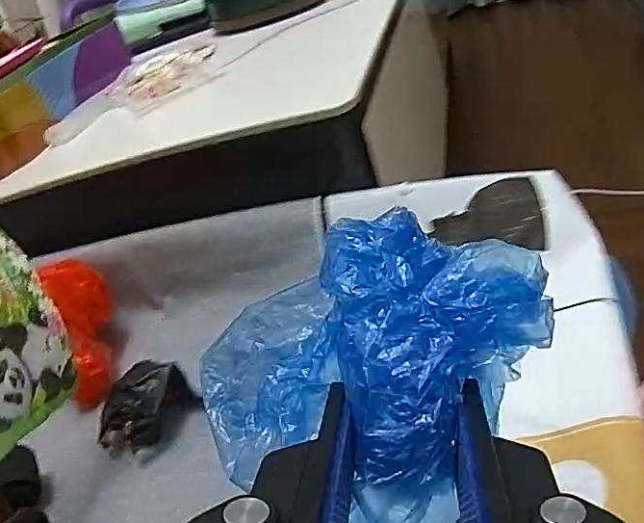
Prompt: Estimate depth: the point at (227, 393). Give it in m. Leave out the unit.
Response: 0.14

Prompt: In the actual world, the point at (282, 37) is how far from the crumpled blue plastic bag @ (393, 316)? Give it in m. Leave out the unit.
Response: 0.47

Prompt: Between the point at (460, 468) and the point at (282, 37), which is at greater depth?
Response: point at (282, 37)

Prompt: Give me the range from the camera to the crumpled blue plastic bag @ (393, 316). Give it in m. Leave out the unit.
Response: 0.11

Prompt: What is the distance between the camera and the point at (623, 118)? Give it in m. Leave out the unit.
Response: 1.03

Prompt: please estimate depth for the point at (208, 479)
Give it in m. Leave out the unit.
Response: 0.26

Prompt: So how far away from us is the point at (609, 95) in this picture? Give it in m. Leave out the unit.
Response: 1.13

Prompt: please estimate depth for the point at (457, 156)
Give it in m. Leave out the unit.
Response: 1.10

